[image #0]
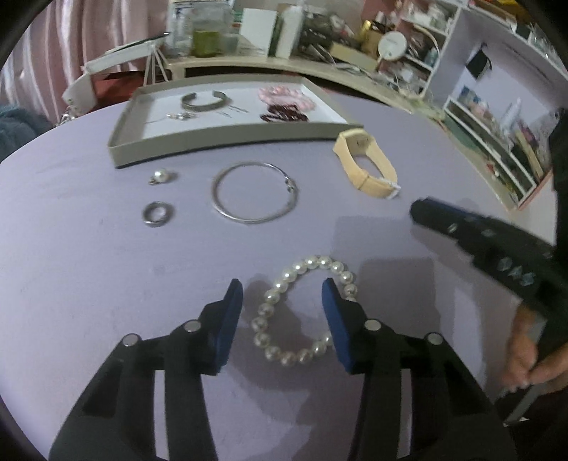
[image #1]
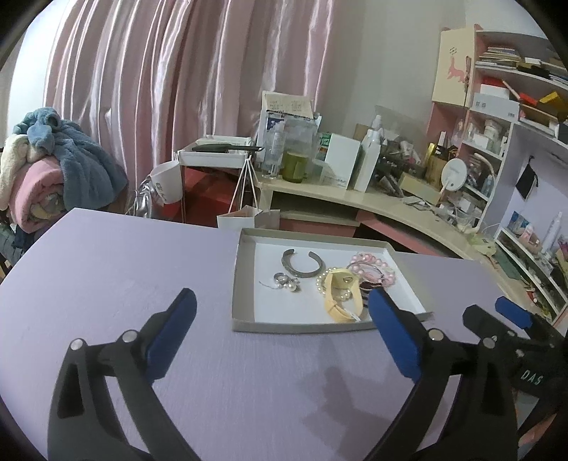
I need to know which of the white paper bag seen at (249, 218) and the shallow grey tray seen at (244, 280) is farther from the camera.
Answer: The white paper bag is farther.
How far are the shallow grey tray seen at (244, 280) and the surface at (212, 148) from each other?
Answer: My estimate is 0.500 meters.
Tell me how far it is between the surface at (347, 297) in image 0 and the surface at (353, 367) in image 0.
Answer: They're about 0.078 meters apart.
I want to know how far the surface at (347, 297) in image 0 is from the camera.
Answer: 0.137 meters.
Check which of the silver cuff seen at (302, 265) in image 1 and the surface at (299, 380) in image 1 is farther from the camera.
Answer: I think the silver cuff seen at (302, 265) in image 1.
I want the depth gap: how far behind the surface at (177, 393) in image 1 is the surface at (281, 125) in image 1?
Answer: 0.483 meters farther.
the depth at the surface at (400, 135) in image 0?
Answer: The depth is 0.333 meters.
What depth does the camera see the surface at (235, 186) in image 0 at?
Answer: The depth is 0.180 meters.
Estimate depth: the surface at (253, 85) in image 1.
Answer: 0.813 meters, roughly.
